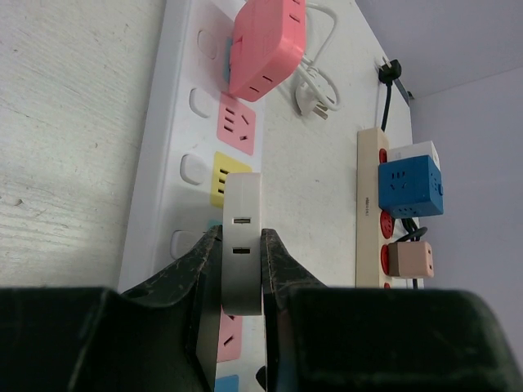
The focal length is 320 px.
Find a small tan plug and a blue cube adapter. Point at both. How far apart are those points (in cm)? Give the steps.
Small tan plug: pixel (410, 260), depth ~ 37.0 cm
Blue cube adapter: pixel (410, 182), depth ~ 37.5 cm
Offset across the image ~ 9.0 cm
Depth offset = 37.5 - 37.0 = 0.5 cm
Distance = sqrt(offset across the image**2 + depth offset**2) = sqrt(9.0**2 + 0.5**2) = 9.0 cm
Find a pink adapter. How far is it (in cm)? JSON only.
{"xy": [265, 45], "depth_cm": 17.4}
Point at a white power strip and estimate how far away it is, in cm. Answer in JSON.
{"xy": [184, 122], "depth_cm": 17.6}
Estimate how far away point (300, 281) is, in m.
0.084
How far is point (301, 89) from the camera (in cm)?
33.5
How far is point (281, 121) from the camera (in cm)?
30.8
